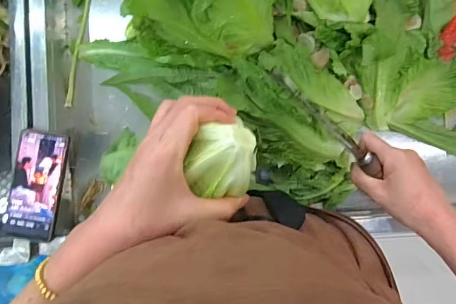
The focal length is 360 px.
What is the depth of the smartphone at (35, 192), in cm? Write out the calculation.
Opposite edges: (46, 132), (26, 239)
Physical span across the view ≈ 17.7 cm
Span in the image = √((46 - 26)² + (239 - 132)²) = 109 px
Depth = focal length · physical span / span in the image = 360 · 17.7 / 109 = 58.5 cm
